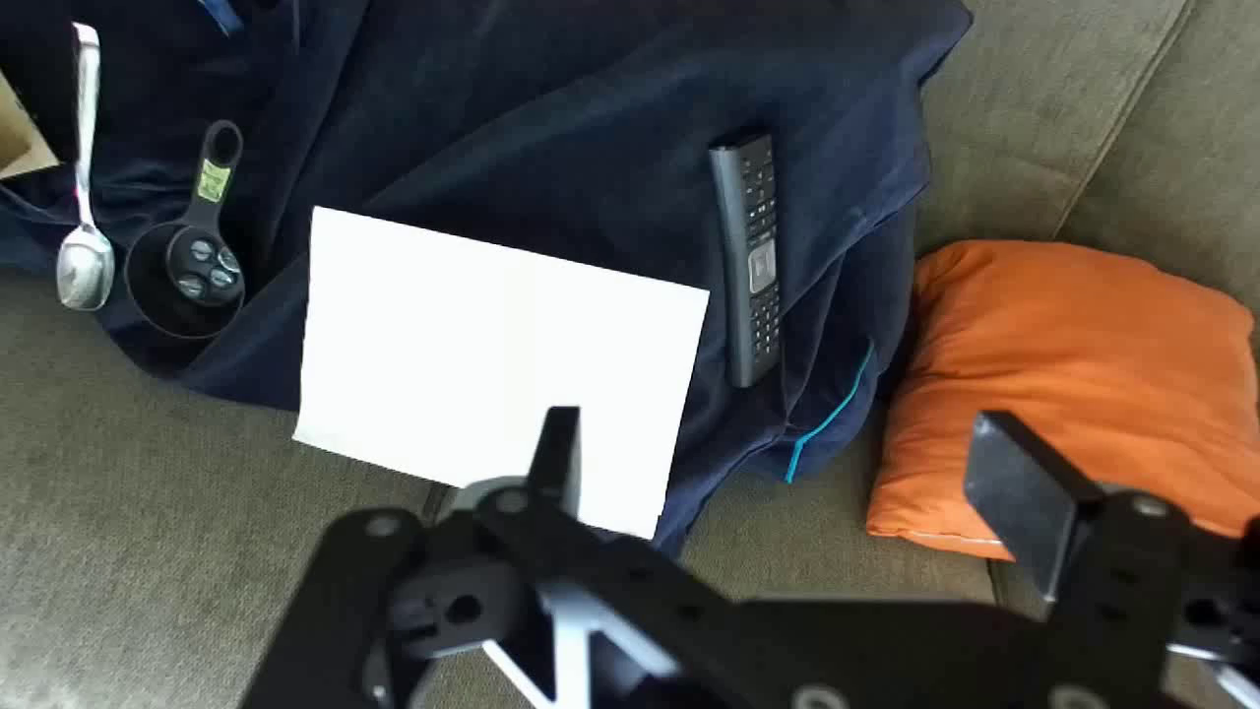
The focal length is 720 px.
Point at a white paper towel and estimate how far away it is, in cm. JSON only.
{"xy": [502, 345], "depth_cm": 50.4}
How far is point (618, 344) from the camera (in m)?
0.495
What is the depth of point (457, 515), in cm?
11.9
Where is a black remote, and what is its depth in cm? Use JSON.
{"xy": [749, 260], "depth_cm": 51.0}
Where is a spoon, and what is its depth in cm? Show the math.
Pixel: (86, 178)
Edges: (83, 311), (99, 46)
Apparent size = √((99 − 83)² + (311 − 46)²) = 265 px
Physical size ≈ 19.9 cm
Distance from the camera = focal length × physical size ÷ apparent size = 720 × 19.9 ÷ 265 = 54.1 cm
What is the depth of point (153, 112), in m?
0.534
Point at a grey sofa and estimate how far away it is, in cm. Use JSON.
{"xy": [178, 511], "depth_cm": 56.2}
